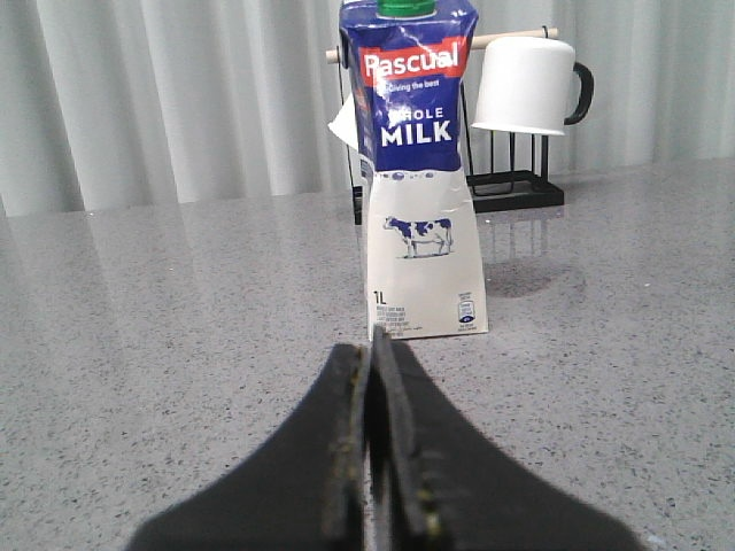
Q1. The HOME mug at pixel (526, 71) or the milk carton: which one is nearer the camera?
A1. Between the HOME mug at pixel (526, 71) and the milk carton, the one more in the foreground is the milk carton.

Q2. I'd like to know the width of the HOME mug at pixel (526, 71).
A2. The HOME mug at pixel (526, 71) measures 0.09 m across.

